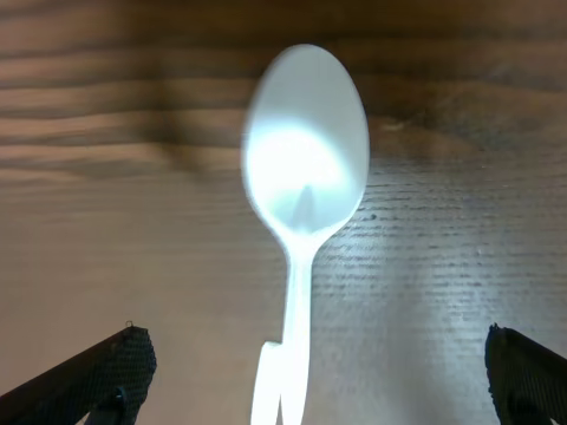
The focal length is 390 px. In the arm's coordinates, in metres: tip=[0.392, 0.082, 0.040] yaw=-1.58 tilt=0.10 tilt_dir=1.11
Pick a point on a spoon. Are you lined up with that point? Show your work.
Spoon: at (305, 152)
Spot straight below the gripper: (324, 251)
Gap right in the image ≈ -0.006 m
Gap up in the image ≈ 0.039 m
Image right, in the arm's axes = (cos(yaw), sin(yaw)) = (cos(-1.58), sin(-1.58)) = (-0.009, -1.000)
Image up, in the arm's axes = (-sin(yaw), cos(yaw)) = (1.000, -0.009)
Move = gap right * image right + gap up * image up = -0.006 * (-0.009, -1.000) + 0.039 * (1.000, -0.009) = (0.039, 0.006) m
Goal = tip + move = (0.392, 0.082) + (0.039, 0.006) = (0.431, 0.088) m
Distance to move = sqrt(0.039^2 + 0.006^2) = 0.039 m
Lined up (within 0.02 m)? 0.039 >= 0.02, so no
